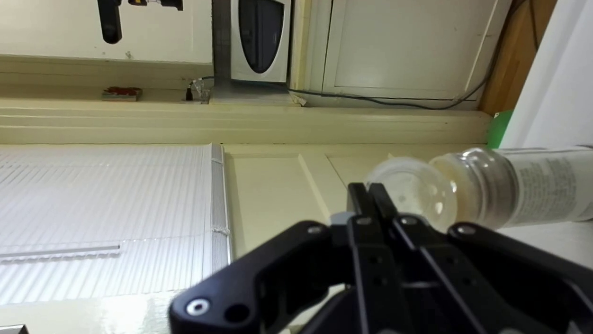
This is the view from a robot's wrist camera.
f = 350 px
depth of pixel (495, 314) (cm):
7.3
pixel (63, 121) vs the jar at (540, 185) depth delta (cm):
109.3
depth at pixel (475, 325) (cm):
7.2
